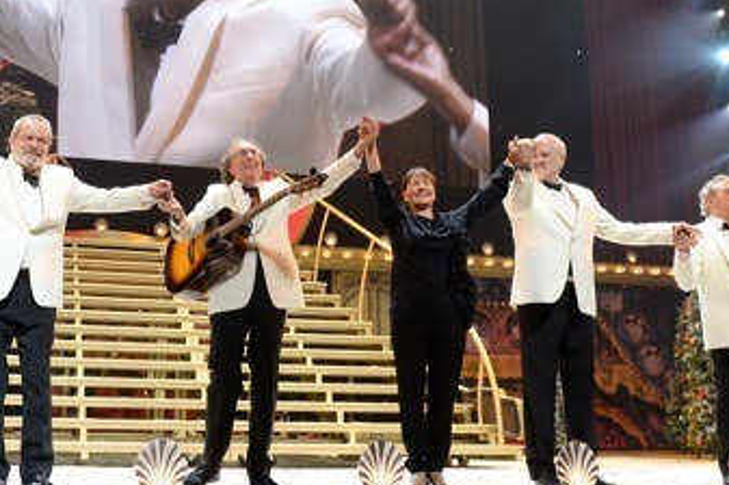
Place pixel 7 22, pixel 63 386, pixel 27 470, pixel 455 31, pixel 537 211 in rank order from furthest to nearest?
pixel 455 31
pixel 7 22
pixel 63 386
pixel 537 211
pixel 27 470

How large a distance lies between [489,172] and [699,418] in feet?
10.4

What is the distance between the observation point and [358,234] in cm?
1034

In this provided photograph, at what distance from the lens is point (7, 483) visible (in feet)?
15.0

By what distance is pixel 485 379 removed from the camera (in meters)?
10.4

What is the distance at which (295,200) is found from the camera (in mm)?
5201

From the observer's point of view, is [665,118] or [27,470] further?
[665,118]

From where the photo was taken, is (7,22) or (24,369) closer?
(24,369)

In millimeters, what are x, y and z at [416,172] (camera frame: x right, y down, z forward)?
(274, -379, 5405)

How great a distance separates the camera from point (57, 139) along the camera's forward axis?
9267 millimetres

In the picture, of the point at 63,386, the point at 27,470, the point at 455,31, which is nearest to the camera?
the point at 27,470

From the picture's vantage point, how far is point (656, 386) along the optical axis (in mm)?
11231

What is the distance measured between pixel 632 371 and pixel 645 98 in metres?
3.10

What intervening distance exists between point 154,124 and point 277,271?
196 inches

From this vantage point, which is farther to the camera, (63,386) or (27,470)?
(63,386)

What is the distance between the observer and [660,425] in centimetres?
1114

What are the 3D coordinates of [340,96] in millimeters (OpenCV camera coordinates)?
(-243, -1487, 10147)

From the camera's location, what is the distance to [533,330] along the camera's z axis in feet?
18.1

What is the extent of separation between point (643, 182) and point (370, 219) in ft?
10.8

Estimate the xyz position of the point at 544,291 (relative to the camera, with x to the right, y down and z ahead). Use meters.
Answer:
(0.94, 0.25, 5.45)

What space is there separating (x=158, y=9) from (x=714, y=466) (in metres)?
6.40

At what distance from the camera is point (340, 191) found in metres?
10.5

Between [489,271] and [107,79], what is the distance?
14.4ft
